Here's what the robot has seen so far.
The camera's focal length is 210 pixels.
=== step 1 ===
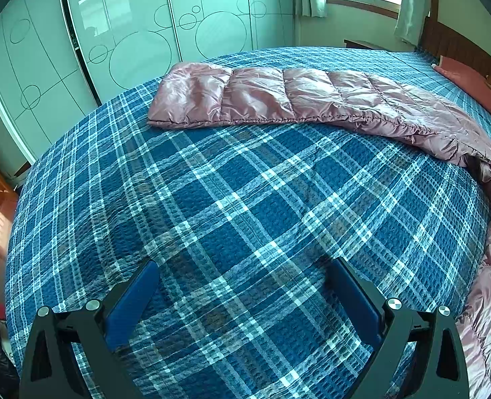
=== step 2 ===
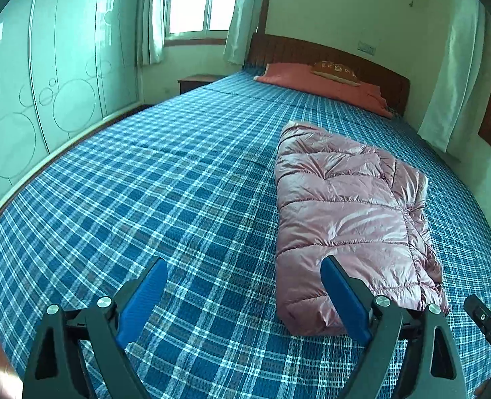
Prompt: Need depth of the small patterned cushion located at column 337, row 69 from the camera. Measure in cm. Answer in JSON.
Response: {"value_cm": 114.4}

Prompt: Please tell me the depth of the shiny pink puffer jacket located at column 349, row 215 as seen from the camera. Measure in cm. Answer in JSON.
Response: {"value_cm": 22.0}

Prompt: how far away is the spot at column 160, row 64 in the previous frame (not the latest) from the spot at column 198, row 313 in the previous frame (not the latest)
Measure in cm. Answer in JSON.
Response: {"value_cm": 174.0}

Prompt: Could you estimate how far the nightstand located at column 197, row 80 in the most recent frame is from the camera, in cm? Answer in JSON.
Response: {"value_cm": 152.9}

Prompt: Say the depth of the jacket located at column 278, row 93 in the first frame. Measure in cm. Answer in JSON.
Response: {"value_cm": 16.8}

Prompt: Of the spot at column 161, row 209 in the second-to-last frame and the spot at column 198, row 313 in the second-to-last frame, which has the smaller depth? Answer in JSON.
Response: {"value": "spot at column 198, row 313 in the second-to-last frame"}

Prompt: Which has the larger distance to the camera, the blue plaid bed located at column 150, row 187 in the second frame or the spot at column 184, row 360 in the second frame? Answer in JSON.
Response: {"value": "blue plaid bed located at column 150, row 187 in the second frame"}

